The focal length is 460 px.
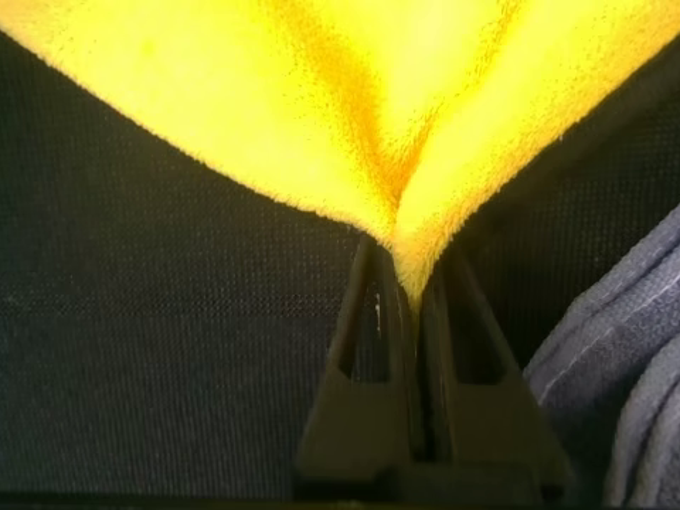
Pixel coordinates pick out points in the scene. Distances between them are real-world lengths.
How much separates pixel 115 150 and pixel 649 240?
0.143 m

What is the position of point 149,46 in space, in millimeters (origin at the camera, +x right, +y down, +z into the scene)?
(-48, -52, 118)

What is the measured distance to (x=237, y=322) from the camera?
0.135 m

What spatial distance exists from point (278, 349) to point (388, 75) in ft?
0.267

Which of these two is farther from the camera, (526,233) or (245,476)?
(245,476)

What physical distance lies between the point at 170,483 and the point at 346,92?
0.431 ft

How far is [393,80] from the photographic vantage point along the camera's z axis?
0.116 meters

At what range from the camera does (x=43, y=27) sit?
119 mm

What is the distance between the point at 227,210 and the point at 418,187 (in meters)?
0.054

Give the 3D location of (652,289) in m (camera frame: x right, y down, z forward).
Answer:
(0.077, 0.009, 0.107)

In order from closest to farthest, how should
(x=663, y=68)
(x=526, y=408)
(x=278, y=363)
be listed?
(x=526, y=408) < (x=663, y=68) < (x=278, y=363)

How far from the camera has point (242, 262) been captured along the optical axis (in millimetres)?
132

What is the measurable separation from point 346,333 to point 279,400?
2.23 inches

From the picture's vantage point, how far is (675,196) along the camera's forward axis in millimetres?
111

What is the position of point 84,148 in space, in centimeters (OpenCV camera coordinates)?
(-7.0, -2.9, 13.0)

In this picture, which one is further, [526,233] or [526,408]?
[526,233]

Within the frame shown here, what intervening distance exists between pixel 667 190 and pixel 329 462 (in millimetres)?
106

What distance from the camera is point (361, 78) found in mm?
117

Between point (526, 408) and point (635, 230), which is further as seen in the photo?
point (635, 230)

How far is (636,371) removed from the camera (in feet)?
0.355

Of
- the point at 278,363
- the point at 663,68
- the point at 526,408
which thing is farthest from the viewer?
the point at 278,363

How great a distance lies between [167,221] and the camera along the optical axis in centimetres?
13.2

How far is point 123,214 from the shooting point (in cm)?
13.3
